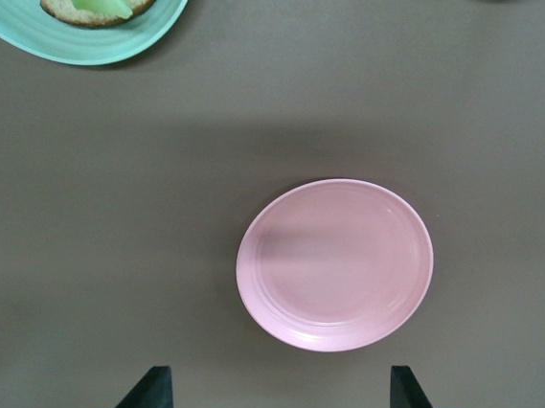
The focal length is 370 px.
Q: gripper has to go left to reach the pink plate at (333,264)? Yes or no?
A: no
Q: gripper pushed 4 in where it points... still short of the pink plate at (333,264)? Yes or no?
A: yes
